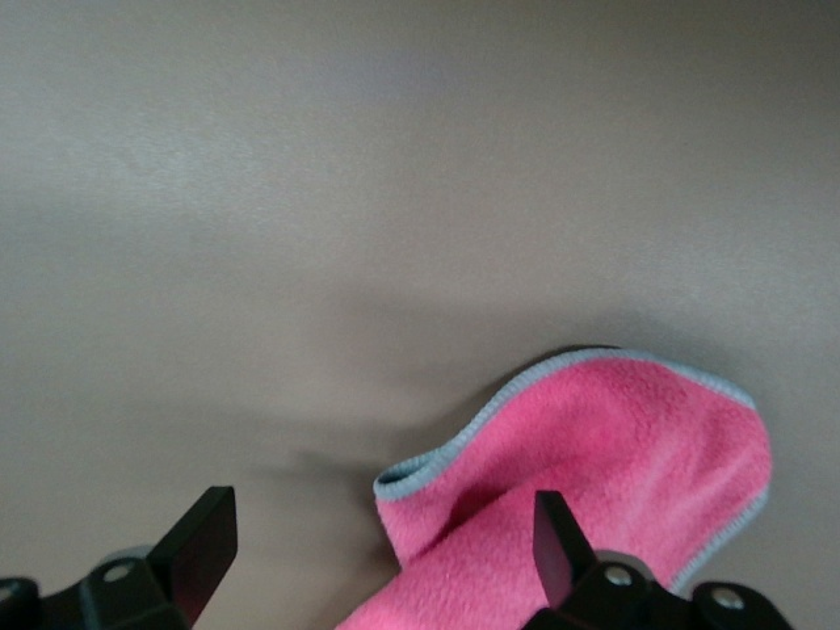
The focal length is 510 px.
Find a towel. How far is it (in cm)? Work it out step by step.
Position in the image: (651, 445)
Edge pixels: (385, 529), (766, 435)
Size in the image = √((766 − 385)² + (529 − 435)²) = 392 px
Actual size ≈ 14.7 cm
Depth = focal length × actual size ÷ size in the image = 510 × 14.7 ÷ 392 = 19.1 cm
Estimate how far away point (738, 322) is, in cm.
19.3
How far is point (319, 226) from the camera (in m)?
0.185
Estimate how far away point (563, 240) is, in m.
0.188
